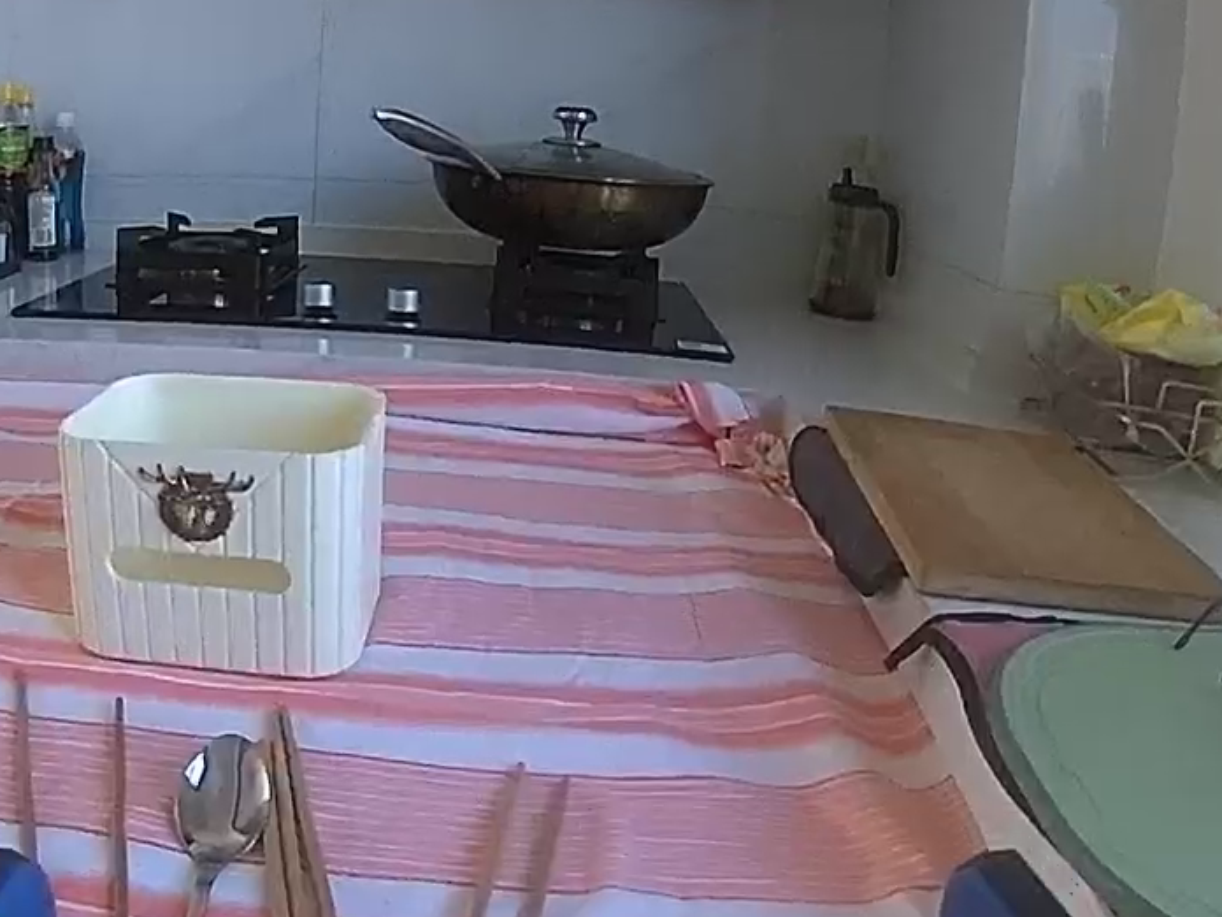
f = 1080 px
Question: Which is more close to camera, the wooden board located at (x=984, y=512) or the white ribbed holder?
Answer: the white ribbed holder

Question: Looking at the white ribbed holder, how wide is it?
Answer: 6.5 inches

